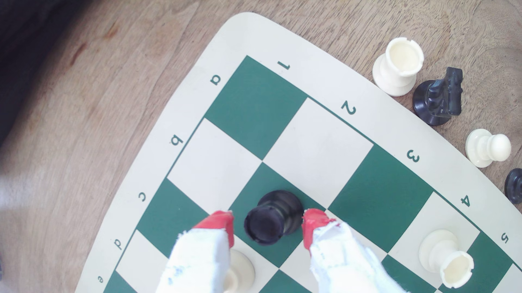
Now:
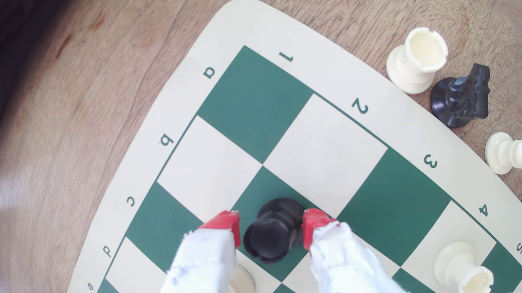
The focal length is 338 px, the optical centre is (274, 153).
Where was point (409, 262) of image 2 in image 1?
[396, 249]
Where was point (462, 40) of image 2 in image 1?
[443, 46]
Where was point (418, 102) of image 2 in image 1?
[401, 103]
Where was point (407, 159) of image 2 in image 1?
[392, 155]
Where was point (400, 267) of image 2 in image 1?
[387, 253]
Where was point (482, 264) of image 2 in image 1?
[466, 251]
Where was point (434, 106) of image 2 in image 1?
[416, 106]
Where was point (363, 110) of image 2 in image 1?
[351, 111]
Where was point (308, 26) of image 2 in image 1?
[303, 37]
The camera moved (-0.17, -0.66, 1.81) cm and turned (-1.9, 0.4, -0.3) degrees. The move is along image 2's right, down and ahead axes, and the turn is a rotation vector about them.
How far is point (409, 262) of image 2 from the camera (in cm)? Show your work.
Match in image 1: (396, 249)
Lens distortion: too large to triangulate
Depth ≈ 12.9 cm
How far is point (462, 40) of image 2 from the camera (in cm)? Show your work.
Match in image 1: (443, 46)
Lens distortion: too large to triangulate
Depth ≈ 12.3 cm
